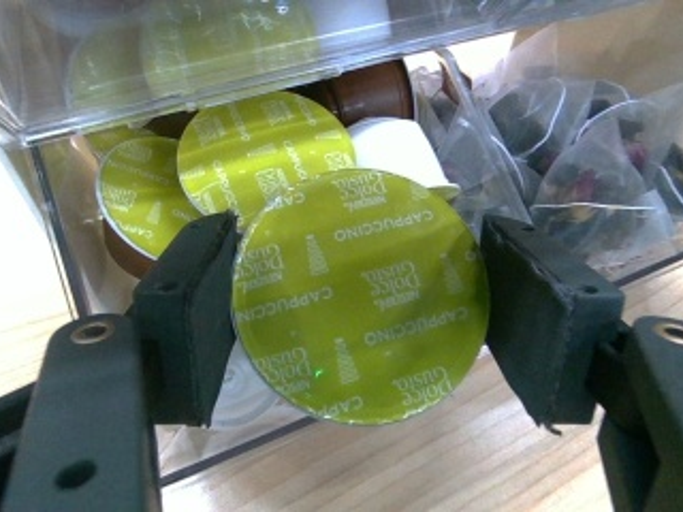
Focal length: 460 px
1. Please report the distance between the lens and the coffee capsule located at <361, 299>.
Around 0.086 metres.
2. Point <58, 88> — depth?
Depth: 0.108 metres.
3. How far does point <641, 483> lie from the point of view of this shot?
Maybe 0.062 metres.
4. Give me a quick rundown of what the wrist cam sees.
The gripper has a Dolce Gusto cappuccino capsule between its two dark fingers, above a clear plastic container. More capsules are in the container on the left, and there are see-through mesh bags with dried plant bits on the right. A light wood-grain surface is underneath.
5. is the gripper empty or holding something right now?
holding something
6. From the coffee capsule located at <361, 299>, how far is point <180, 391>?
~0.035 metres
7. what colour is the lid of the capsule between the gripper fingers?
It's lime green with white printing.
